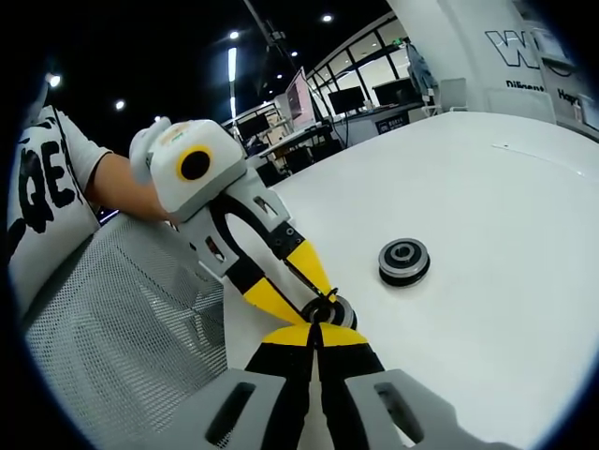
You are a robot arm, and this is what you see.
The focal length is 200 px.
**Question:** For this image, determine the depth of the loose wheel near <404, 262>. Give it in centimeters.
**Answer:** 13.9 cm.

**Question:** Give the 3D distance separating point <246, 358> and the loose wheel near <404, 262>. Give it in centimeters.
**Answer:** 15.5 cm.

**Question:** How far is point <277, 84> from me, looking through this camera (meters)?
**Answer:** 3.965 m.

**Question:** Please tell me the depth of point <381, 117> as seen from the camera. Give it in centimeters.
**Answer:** 174.6 cm.

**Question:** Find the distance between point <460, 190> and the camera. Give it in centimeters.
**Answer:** 20.3 cm.

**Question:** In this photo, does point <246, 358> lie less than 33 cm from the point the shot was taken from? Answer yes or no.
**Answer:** Yes.

